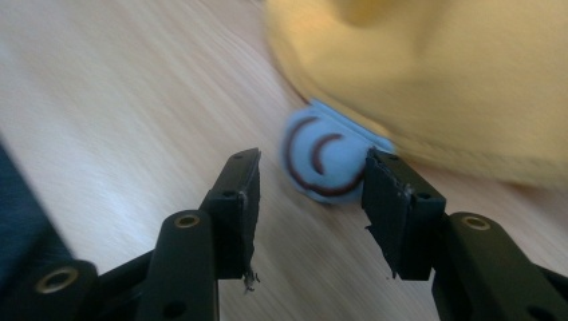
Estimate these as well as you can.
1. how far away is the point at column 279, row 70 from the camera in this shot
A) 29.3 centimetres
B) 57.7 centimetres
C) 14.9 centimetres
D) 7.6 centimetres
C
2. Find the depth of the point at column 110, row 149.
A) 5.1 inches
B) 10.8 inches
A
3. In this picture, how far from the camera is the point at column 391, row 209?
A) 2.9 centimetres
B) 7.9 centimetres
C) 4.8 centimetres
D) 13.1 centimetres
B
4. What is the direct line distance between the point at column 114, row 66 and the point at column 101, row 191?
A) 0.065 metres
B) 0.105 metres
A
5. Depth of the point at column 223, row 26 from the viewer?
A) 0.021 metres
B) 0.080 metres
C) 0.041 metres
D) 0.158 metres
D
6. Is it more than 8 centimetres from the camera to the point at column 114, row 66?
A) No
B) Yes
B
